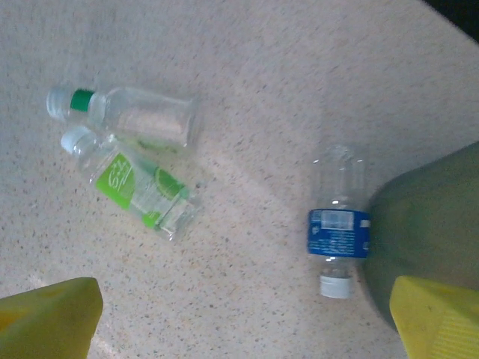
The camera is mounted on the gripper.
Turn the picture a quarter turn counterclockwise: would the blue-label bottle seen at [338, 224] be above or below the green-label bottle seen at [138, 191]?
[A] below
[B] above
[B]
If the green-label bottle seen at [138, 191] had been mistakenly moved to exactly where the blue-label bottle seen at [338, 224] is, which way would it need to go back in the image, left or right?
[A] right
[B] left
[B]
